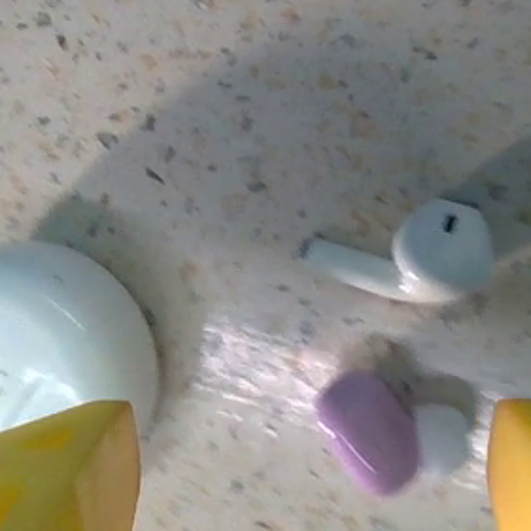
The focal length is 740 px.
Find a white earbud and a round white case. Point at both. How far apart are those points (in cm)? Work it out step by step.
White earbud: at (412, 256), depth ≈ 11.8 cm
Round white case: at (36, 344), depth ≈ 13.1 cm
Difference across the image ≈ 6.7 cm
Depth difference = 13.1 − 11.8 = 1.3 cm
Distance = √(difference across the image² + depth difference²) = √(6.7² + 1.3²) = 6.8 cm
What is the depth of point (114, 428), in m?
0.084
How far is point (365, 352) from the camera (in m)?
0.134
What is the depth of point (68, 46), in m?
0.144
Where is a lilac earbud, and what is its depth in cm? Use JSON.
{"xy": [369, 433], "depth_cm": 12.4}
